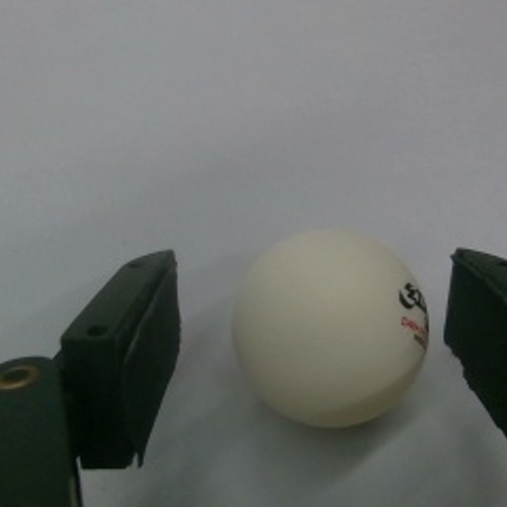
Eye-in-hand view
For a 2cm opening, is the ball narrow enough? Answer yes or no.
No.
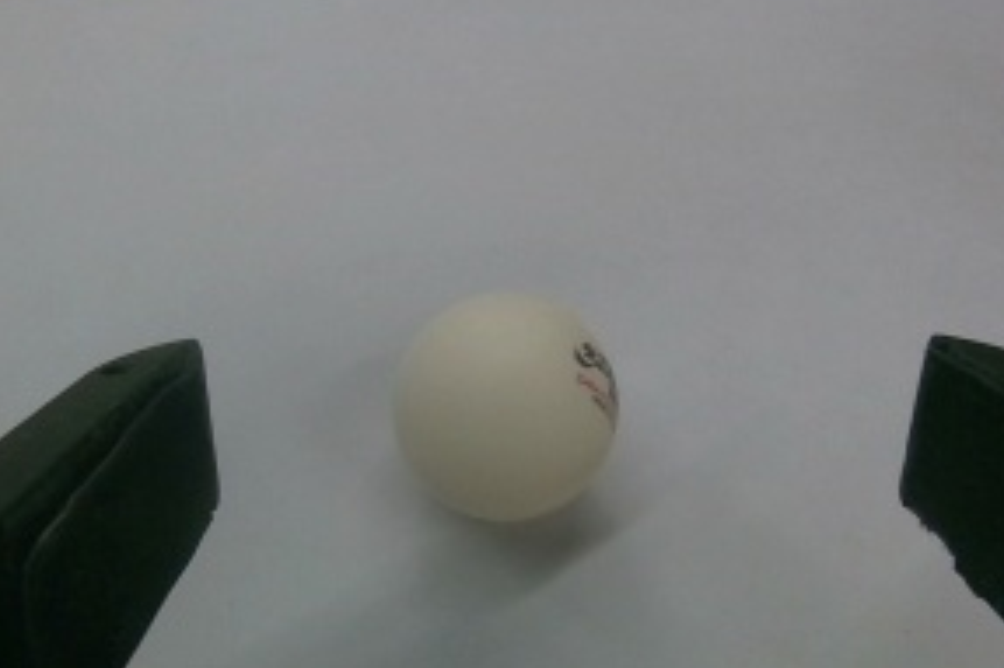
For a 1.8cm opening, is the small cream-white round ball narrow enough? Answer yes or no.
No.
